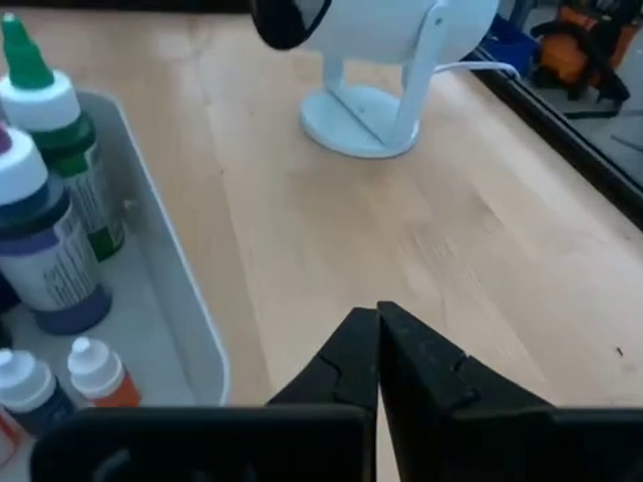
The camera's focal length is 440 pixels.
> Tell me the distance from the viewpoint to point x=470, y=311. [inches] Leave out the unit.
10.0
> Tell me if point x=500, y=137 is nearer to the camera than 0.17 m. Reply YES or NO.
NO.
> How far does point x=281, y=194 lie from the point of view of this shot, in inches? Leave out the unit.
12.0
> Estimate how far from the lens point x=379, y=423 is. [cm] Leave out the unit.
20.1
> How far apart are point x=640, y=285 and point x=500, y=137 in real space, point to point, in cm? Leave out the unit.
17.8
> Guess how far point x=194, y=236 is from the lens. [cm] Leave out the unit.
26.9
